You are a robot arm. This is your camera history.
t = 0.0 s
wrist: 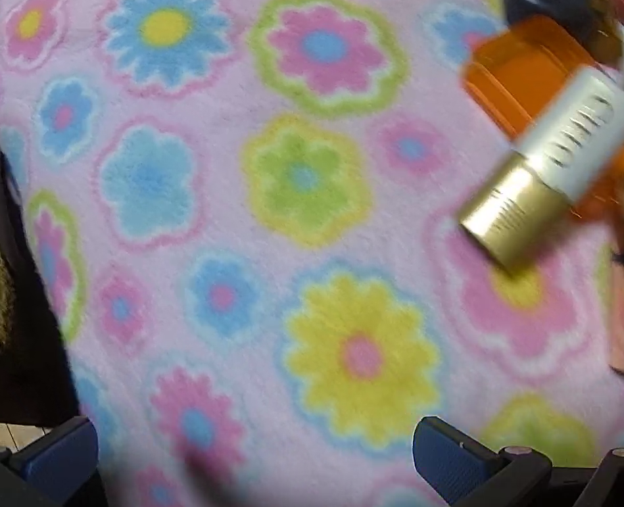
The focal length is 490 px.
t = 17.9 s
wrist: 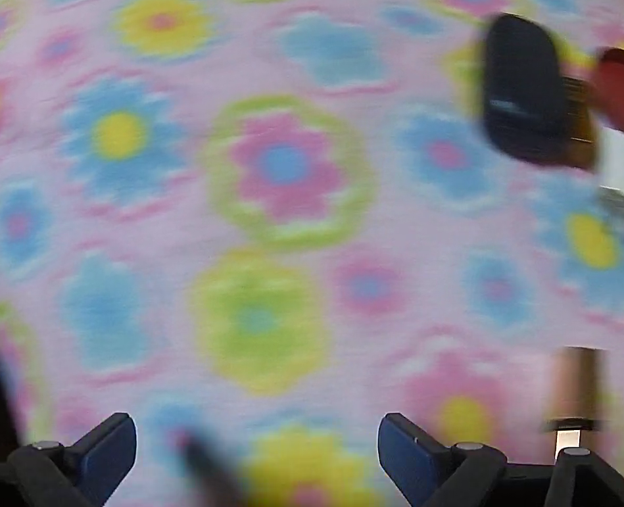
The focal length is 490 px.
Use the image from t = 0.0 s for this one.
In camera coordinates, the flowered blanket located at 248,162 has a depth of 19 cm.
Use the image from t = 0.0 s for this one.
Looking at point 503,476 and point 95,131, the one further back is point 95,131.
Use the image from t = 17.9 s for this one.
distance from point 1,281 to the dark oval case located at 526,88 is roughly 27 cm
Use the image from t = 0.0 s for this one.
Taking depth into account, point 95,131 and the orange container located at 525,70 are 20 cm apart.
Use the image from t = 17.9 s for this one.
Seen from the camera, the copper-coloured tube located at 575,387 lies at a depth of 17 cm.
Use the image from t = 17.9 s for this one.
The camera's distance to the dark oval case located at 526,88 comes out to 21 cm.
